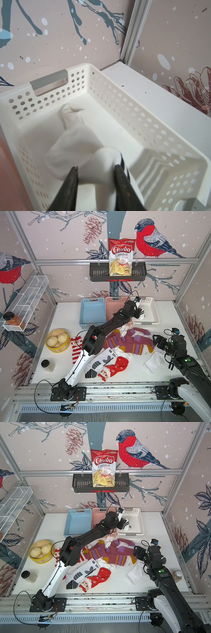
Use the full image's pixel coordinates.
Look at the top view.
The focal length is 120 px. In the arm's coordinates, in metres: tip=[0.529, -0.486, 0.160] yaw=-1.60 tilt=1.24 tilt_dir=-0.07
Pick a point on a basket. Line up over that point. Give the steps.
Basket: at (127, 102)
Spot straight below the gripper: (94, 170)
Gap right in the picture ≈ 0.076 m
Gap up in the picture ≈ 0.142 m
Picture right, in the arm's axes = (cos(yaw), sin(yaw)) = (cos(-1.60), sin(-1.60)) = (-0.029, -1.000)
Picture up, in the arm's axes = (-sin(yaw), cos(yaw)) = (1.000, -0.029)
Move = gap right × picture right + gap up × picture up = 0.076 × (-0.029, -1.000) + 0.142 × (1.000, -0.029) = (0.140, -0.080) m
Target = tip + move = (0.529, -0.486) + (0.140, -0.080) = (0.669, -0.566) m
Distance to move = √(0.140² + (-0.080)²) = 0.161 m
Lined up before the move (within 0.02 m)? 0.161 ≥ 0.02, so no
